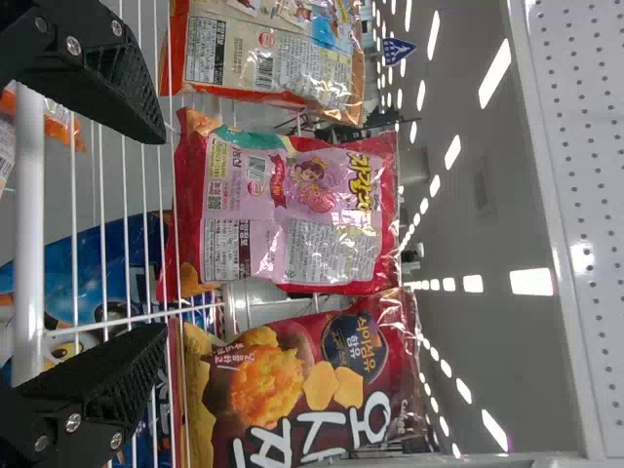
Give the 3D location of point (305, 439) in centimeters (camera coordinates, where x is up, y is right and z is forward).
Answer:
(-18.0, -0.9, 33.0)

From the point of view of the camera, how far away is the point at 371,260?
386 millimetres

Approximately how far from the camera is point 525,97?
15.99 inches

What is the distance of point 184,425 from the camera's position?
0.316 m

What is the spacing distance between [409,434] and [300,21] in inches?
17.30

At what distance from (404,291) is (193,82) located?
11.61 inches

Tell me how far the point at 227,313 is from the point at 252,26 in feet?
0.981

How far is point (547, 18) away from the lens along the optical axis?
0.412m

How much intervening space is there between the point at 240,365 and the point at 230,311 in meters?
0.114

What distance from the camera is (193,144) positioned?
1.126ft

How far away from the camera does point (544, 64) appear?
0.407 meters

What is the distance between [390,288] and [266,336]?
13.7cm

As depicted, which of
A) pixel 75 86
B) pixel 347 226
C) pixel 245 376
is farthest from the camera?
pixel 347 226

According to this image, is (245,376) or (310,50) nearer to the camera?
(245,376)

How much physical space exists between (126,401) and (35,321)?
0.326 feet

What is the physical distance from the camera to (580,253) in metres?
0.380

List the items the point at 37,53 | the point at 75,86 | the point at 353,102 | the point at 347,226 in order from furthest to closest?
the point at 353,102 → the point at 347,226 → the point at 75,86 → the point at 37,53

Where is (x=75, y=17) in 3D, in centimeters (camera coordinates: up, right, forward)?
(6.0, -6.7, 10.6)

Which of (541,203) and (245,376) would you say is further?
(541,203)

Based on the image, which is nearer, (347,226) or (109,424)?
(109,424)

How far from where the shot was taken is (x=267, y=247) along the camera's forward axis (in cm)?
34.7

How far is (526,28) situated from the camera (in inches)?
16.30

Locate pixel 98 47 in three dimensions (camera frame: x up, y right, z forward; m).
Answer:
(0.056, -0.065, 0.114)
